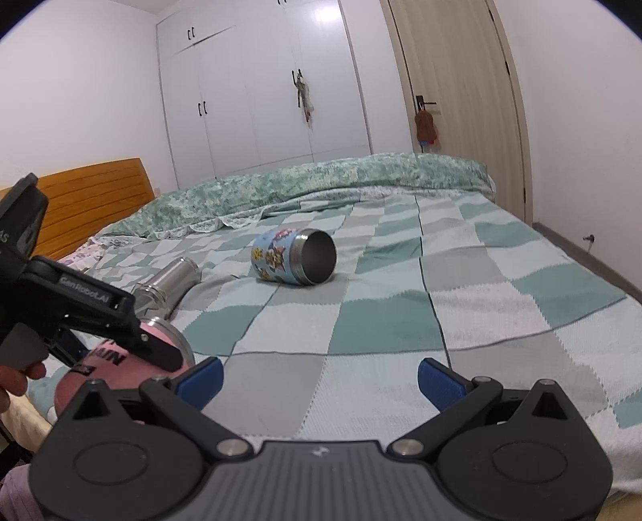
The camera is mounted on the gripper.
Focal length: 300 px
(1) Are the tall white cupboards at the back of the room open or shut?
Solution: Shut
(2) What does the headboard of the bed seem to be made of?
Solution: Wood
(3) Which one's further back, the green duvet at (321, 180) or the blue cartoon cup at (294, 257)?
Solution: Seen from the camera, of the green duvet at (321, 180) and the blue cartoon cup at (294, 257) the further one is the green duvet.
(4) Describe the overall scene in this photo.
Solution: A bedroom with white walls is seen from behind a black gripper with blue pads. Several metal cups or flasks are on or above a bed with a green, grey and white checked cover. Tall white cupboards and a pale wood-look door stand at the back.
(5) which one is more distant the spot at pixel (486, 368) or the door at (454, 100)
Solution: Looking at the spot at pixel (486, 368) and the door at (454, 100), the one further back is the door at (454, 100).
